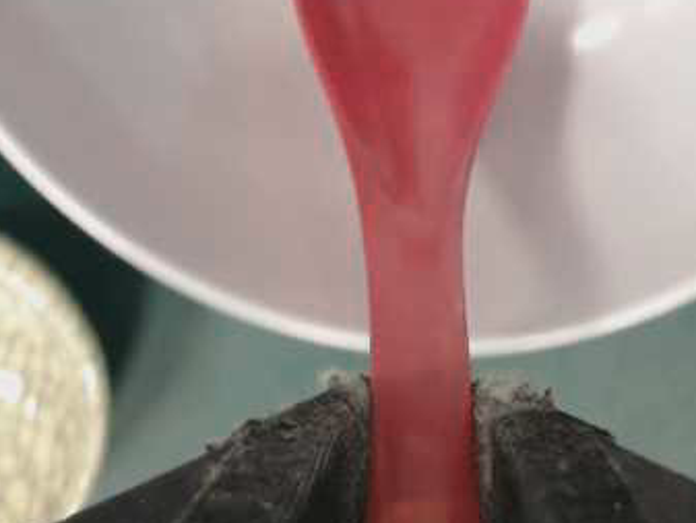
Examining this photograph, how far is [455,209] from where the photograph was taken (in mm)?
166

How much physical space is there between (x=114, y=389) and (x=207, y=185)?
0.095 m

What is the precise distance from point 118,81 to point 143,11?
0.048 ft

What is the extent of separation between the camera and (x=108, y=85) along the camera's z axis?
8.09 inches

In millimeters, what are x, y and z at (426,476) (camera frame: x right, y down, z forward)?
(9, 25, 154)

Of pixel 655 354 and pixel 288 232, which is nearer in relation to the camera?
pixel 288 232

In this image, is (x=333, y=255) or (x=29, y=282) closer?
(x=333, y=255)

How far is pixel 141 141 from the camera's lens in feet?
0.671

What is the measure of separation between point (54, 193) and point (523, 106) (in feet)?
0.259

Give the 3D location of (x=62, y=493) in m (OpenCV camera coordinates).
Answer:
(-0.059, 0.048, 0.278)

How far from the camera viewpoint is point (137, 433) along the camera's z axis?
0.959 feet

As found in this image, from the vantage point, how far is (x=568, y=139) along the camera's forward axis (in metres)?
0.218

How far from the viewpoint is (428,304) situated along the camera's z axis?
161 millimetres

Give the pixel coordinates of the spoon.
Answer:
(403,29)

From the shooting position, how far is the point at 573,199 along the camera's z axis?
0.211 m

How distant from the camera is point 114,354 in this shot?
0.935 feet

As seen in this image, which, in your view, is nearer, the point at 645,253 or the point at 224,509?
the point at 224,509

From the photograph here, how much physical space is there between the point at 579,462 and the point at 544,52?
0.124 metres
